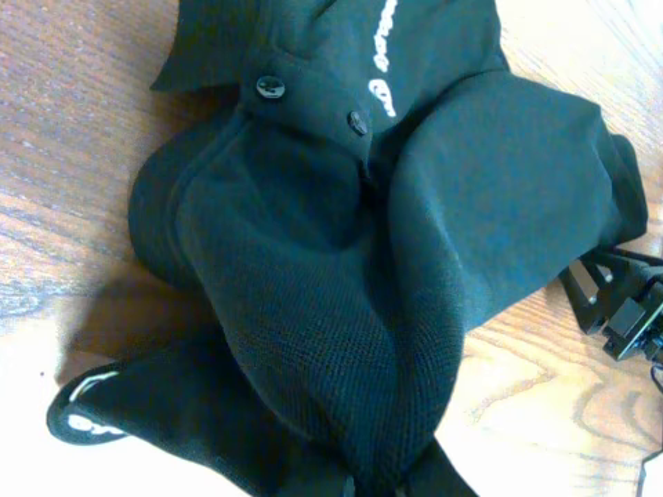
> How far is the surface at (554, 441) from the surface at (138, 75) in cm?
41.0 cm
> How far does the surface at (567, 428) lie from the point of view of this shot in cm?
38.3 cm
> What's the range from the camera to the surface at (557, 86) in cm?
40.0 cm
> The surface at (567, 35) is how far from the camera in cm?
41.2 cm
